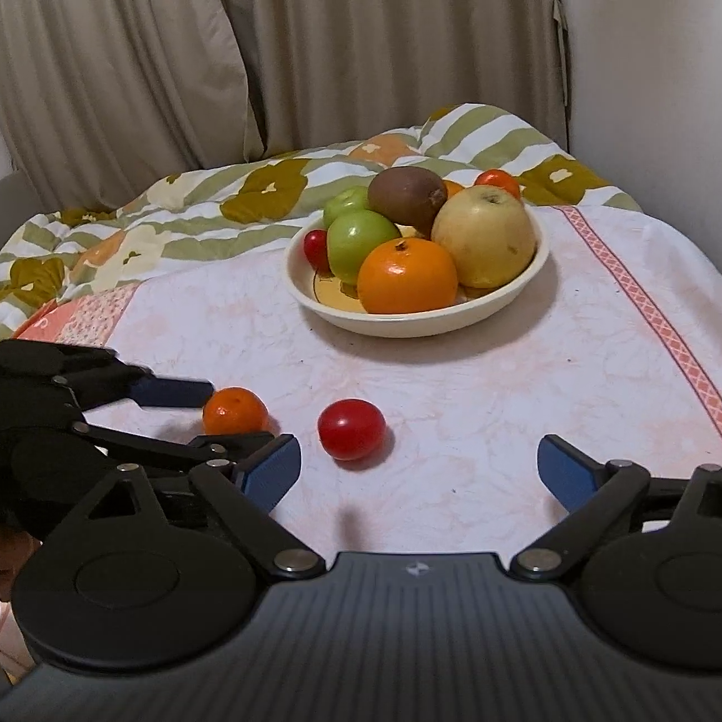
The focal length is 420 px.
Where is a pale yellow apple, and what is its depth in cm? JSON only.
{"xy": [488, 234], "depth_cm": 24.9}
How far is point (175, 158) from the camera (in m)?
1.157
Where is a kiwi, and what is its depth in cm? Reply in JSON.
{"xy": [408, 194], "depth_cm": 27.1}
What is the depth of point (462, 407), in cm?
22.2
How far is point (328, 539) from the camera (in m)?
0.174
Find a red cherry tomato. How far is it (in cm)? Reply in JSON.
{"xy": [349, 425], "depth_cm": 19.4}
